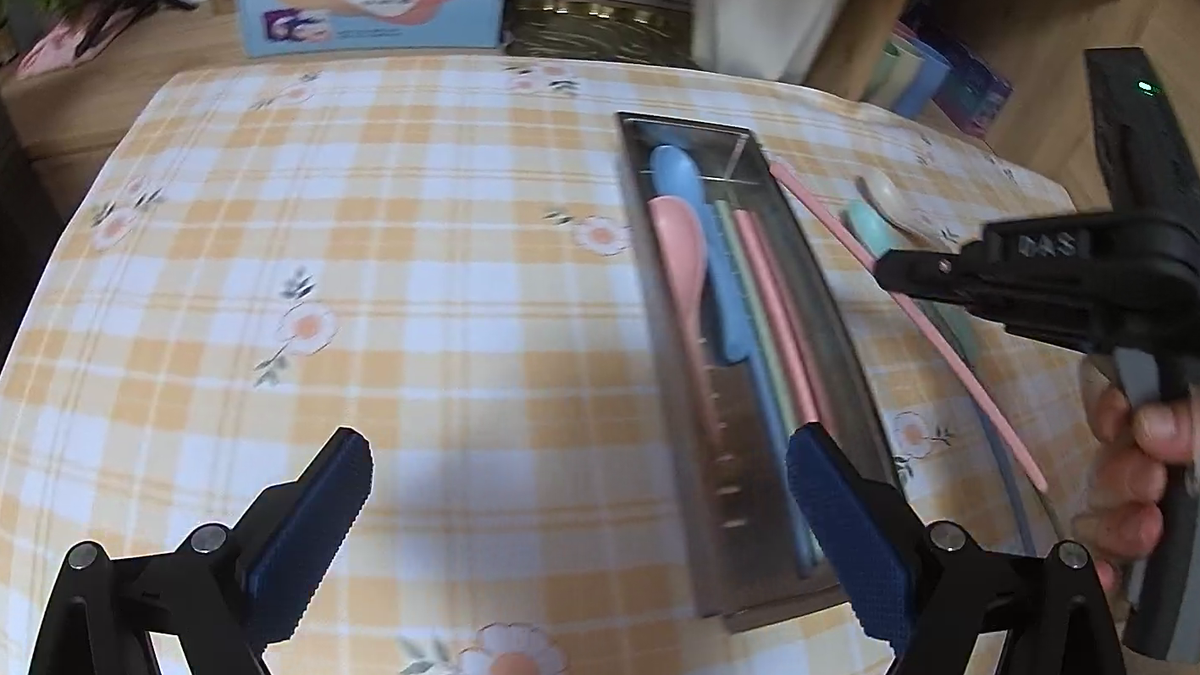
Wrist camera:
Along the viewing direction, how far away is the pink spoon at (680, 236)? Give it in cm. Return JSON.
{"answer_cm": 28.4}
